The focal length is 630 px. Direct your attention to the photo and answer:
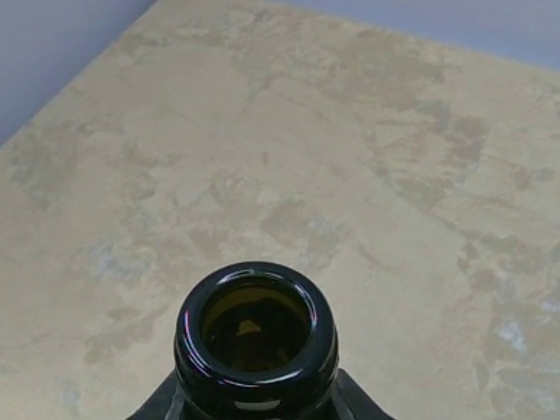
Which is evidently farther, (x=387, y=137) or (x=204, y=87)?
(x=204, y=87)

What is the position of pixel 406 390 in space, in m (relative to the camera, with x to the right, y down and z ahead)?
(0.082, 0.117, 0.405)

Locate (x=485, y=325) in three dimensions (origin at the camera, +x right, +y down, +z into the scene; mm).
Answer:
(137, 77, 418)

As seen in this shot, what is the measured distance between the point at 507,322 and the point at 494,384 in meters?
0.044

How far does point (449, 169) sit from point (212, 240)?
0.656 feet

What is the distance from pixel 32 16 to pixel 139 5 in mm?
143

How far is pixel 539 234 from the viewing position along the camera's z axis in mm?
449

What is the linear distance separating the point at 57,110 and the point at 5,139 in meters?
0.068

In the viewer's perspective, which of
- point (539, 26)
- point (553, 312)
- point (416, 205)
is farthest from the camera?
point (539, 26)

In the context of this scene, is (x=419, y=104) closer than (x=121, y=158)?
Yes

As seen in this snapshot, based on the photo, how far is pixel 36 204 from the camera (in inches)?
23.45

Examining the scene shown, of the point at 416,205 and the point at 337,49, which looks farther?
the point at 337,49

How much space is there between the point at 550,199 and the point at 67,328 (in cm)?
38.7

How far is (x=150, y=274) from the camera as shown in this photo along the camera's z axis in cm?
51.2

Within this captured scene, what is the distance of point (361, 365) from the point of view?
42.3cm

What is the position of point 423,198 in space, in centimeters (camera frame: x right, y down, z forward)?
(11.2, -0.9, 49.2)

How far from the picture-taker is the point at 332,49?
625mm

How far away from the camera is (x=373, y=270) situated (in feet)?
1.525

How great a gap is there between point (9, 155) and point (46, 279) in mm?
183

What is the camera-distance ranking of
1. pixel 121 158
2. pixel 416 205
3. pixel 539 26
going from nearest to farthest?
pixel 416 205 → pixel 539 26 → pixel 121 158

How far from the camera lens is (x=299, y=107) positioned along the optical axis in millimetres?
586

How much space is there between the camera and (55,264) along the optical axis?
0.544 meters

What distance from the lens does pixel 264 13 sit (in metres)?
0.689
